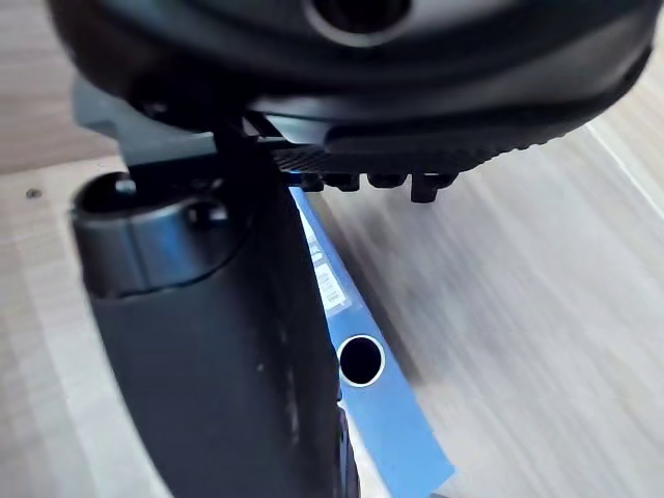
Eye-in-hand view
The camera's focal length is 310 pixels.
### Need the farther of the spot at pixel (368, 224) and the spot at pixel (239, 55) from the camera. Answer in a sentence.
That's the spot at pixel (368, 224).

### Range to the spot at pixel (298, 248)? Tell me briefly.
0.070m, roughly.

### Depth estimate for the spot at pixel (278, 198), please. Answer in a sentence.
The depth is 0.065m.

